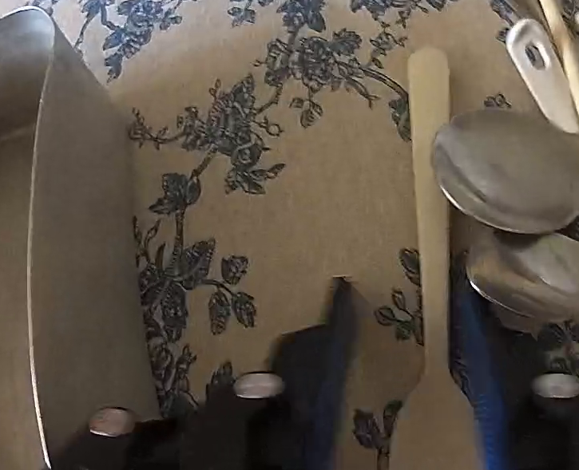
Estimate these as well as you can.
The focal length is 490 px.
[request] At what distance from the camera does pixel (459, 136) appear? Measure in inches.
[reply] 5
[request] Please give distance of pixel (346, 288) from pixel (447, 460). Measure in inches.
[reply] 2
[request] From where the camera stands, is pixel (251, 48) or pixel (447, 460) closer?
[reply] pixel (447, 460)
